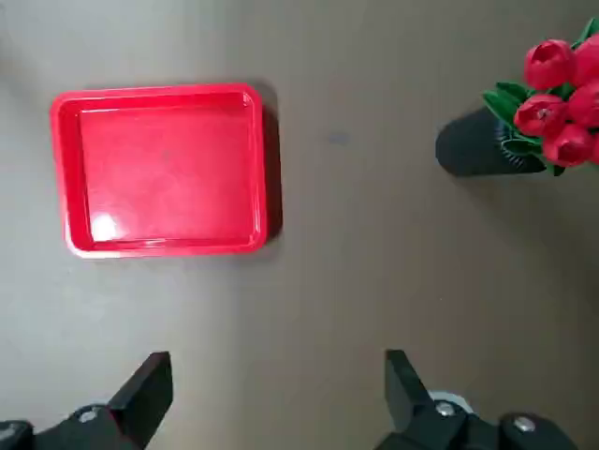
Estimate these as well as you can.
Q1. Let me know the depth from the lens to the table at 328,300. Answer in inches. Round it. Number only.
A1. 24

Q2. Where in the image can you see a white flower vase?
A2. white flower vase not visible

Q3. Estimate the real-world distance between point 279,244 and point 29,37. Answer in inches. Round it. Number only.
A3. 20

